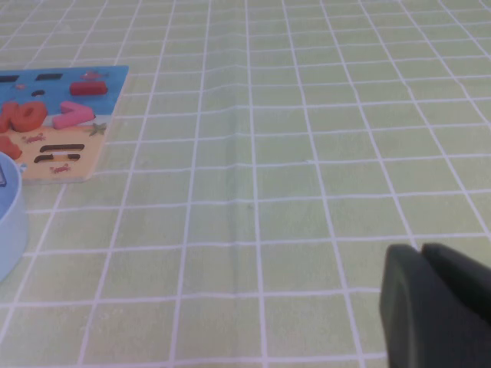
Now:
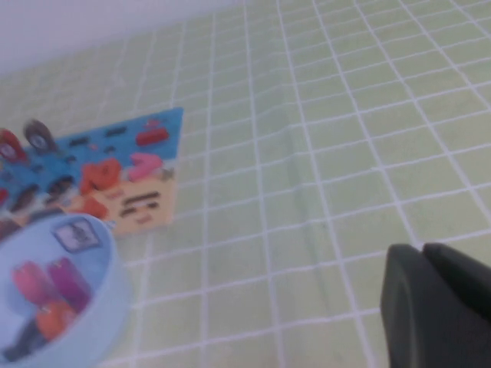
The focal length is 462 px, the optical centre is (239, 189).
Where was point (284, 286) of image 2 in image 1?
[196, 259]
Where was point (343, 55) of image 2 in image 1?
[300, 50]
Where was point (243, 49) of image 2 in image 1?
[203, 23]
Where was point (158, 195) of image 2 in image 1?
[82, 147]
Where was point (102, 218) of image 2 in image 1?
[14, 159]
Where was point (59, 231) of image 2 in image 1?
out of view
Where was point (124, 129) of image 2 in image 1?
[59, 76]
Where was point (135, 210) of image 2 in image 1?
[53, 158]
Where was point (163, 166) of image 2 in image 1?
[95, 121]
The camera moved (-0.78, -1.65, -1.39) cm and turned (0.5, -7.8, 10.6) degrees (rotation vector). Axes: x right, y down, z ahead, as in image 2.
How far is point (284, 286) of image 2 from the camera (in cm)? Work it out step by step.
In image 1: (196, 259)
Lens distortion: small
With the camera's turn undone = (196, 259) rotated by (-0.5, 7.8, -10.6) degrees = (273, 264)
Disparity in y = 264 - 286 = -22 px
Pixels from centre = 264 - 189 = 75 px
Depth = (focal length * move down - pixels from centre * move ahead) / disparity = (462 * (-1.65) - 75 * (-1.39)) / (-22) = (-762.3 - (-104.25)) / (-22) = -658.05 / (-22) = 29.9 cm
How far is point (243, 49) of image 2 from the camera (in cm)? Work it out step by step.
In image 1: (203, 23)
Lens distortion: small
With the camera's turn undone = (203, 23) rotated by (-0.5, 7.8, -10.6) degrees = (236, 32)
Disparity in y = 32 - 49 = -17 px
Pixels from centre = 32 - 189 = -157 px
Depth = (focal length * move down - pixels from centre * move ahead) / disparity = (462 * (-1.65) - (-157) * (-1.39)) / (-17) = (-762.3 - 218.23) / (-17) = -980.53 / (-17) = 57.7 cm
